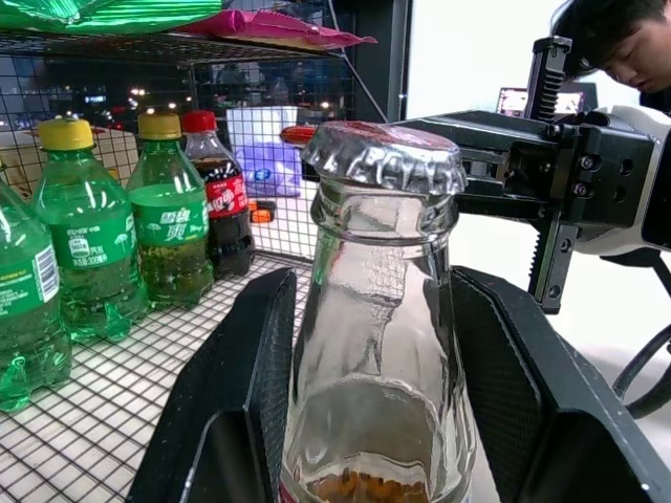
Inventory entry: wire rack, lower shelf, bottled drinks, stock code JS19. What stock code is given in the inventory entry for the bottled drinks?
The stock code given is JS19.
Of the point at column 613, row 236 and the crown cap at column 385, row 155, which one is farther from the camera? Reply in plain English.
That would be the point at column 613, row 236.
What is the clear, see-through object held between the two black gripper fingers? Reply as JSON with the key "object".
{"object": "glass bottle"}
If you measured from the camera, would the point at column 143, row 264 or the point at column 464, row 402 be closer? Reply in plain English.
It's the point at column 464, row 402.
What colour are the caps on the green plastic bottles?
Yellow
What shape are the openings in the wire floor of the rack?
The openings in the wire floor are square.
